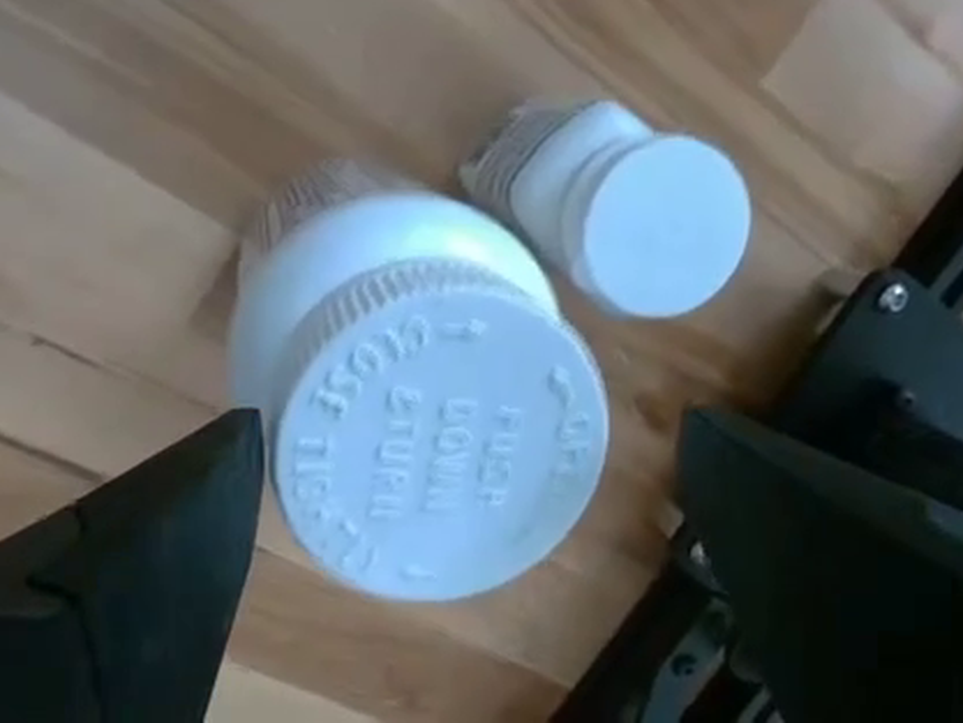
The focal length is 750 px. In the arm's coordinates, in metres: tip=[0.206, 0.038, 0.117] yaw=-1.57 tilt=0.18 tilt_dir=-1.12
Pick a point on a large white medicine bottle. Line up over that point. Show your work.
Large white medicine bottle: at (421, 412)
Spot straight below the gripper: (485, 435)
Error right in the picture ≈ -0.010 m
Error up in the picture ≈ 0.005 m
Picture right, in the arm's axes = (cos(yaw), sin(yaw)) = (cos(-1.57), sin(-1.57)) = (0.001, -1.000)
Picture up, in the arm's axes = (-sin(yaw), cos(yaw)) = (1.000, 0.001)
Move = error right * picture right + error up * picture up = -0.010 * (0.001, -1.000) + 0.005 * (1.000, 0.001) = (0.005, 0.010) m
Goal = tip + move = (0.206, 0.038) + (0.005, 0.010) = (0.211, 0.048) m
Distance to move = sqrt(0.005^2 + 0.010^2) = 0.011 m
Already lined up (within 0.02 m)? 0.011 < 0.02, so yes
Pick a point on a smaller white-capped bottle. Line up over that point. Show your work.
Smaller white-capped bottle: at (629, 204)
Spot straight below the gripper: (485, 435)
Error right in the picture ≈ 0.044 m
Error up in the picture ≈ 0.025 m
Picture right, in the arm's axes = (cos(yaw), sin(yaw)) = (cos(-1.57), sin(-1.57)) = (0.001, -1.000)
Picture up, in the arm's axes = (-sin(yaw), cos(yaw)) = (1.000, 0.001)
Move = error right * picture right + error up * picture up = 0.044 * (0.001, -1.000) + 0.025 * (1.000, 0.001) = (0.025, -0.044) m
Goal = tip + move = (0.206, 0.038) + (0.025, -0.044) = (0.231, -0.006) m
Distance to move = sqrt(0.025^2 + (-0.044)^2) = 0.051 m
Already lined up (within 0.02 m)? 0.051 >= 0.02, so no
